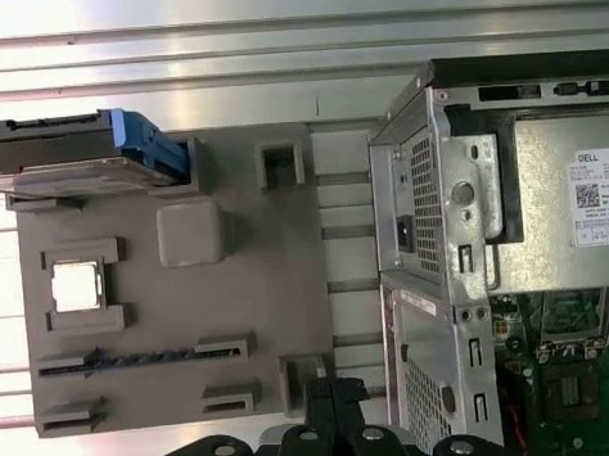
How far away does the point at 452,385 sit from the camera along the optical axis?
0.218 meters

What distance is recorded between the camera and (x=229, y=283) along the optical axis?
1.210 ft

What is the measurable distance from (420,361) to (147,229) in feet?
0.691

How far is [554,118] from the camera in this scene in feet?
0.727

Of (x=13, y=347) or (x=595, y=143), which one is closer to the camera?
(x=595, y=143)

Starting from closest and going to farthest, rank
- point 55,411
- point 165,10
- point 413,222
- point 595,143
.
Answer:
point 595,143
point 413,222
point 55,411
point 165,10

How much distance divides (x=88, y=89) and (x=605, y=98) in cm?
33.4

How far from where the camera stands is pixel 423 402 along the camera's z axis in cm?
26.9

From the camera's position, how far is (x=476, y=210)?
20.8 cm

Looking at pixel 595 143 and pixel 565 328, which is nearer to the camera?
pixel 595 143

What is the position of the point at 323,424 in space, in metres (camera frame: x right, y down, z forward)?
(0.005, 0.049, 0.128)

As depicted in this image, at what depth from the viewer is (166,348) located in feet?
1.202

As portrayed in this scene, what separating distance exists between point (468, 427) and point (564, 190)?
0.109 meters

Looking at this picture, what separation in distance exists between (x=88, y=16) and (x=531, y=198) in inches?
13.20

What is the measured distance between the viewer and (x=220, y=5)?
0.375 m

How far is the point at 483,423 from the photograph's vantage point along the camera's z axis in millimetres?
207

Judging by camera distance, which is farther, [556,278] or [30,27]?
[30,27]

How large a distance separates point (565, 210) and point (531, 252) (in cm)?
2.4

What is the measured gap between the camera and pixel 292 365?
0.364 meters

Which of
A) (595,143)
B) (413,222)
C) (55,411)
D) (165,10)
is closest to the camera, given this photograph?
(595,143)

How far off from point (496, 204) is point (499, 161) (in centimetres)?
1.8

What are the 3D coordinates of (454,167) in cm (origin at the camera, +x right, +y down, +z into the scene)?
(6.1, -2.5, 20.8)

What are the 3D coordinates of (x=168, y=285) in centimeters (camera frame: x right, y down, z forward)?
(-9.7, 4.1, 36.6)
